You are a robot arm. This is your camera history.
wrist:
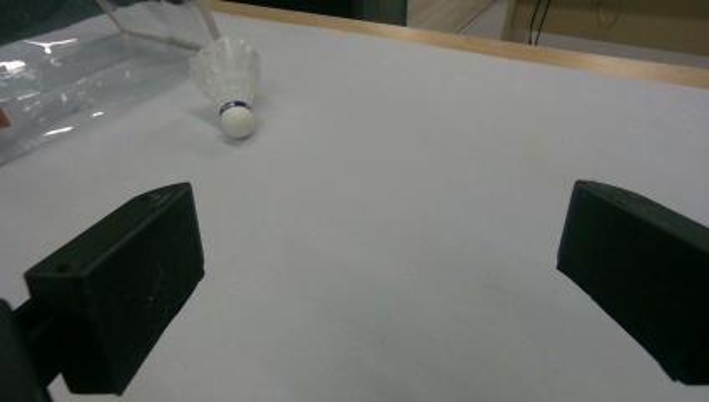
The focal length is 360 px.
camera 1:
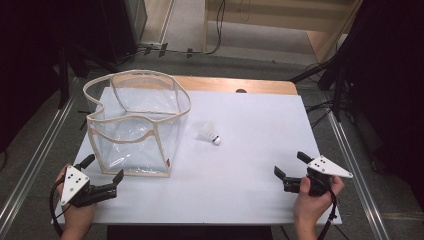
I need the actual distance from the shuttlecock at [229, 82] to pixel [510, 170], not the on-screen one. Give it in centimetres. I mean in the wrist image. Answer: 22.6
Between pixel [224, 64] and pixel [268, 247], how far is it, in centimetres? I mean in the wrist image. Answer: 17.0
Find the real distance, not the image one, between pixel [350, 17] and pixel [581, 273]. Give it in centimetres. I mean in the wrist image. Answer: 167.3
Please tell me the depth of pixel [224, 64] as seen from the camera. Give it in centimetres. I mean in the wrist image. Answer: 29.7
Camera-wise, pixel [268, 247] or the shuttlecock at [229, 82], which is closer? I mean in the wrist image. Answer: pixel [268, 247]
